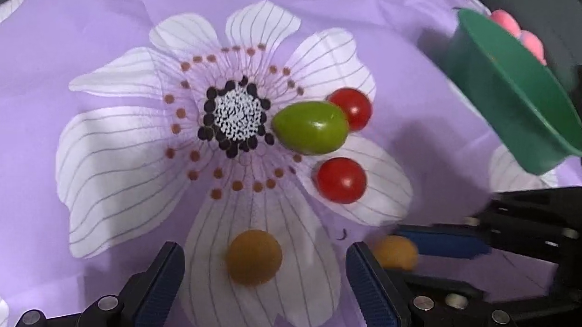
object width the dark red tomato at (339, 177) (mm): 30
the green mango-like fruit tip-to-tip length (mm): 47
the green mango-like fruit span across (mm): 33
farther from viewpoint the dark red tomato at (339, 177) vs the green bowl: green bowl
the purple flowered cloth camera distance (mm): 136
